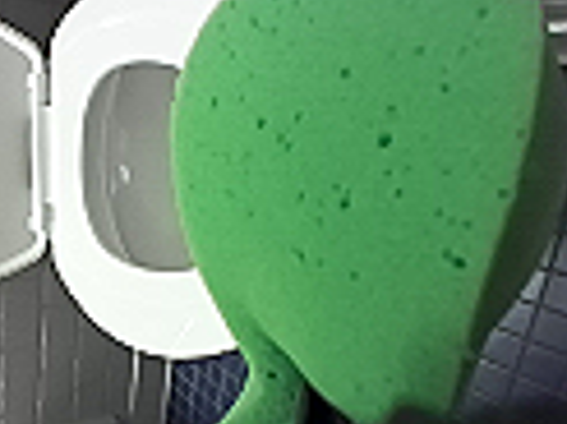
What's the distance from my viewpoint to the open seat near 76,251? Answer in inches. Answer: 19.5 in
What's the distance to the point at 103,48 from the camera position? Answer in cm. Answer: 44.1 cm
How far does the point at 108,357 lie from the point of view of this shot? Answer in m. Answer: 1.031 m
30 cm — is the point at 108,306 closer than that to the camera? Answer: nope
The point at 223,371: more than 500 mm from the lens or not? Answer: yep
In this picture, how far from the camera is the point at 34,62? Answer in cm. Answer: 50.1 cm
